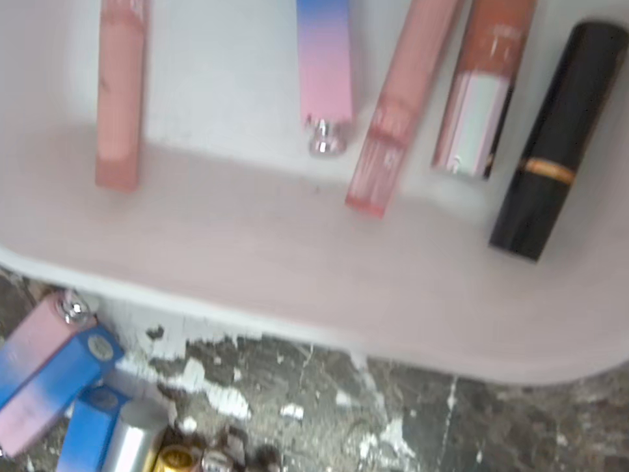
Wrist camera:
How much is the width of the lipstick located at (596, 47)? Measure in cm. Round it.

around 2 cm

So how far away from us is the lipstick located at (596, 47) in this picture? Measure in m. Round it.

around 0.15 m

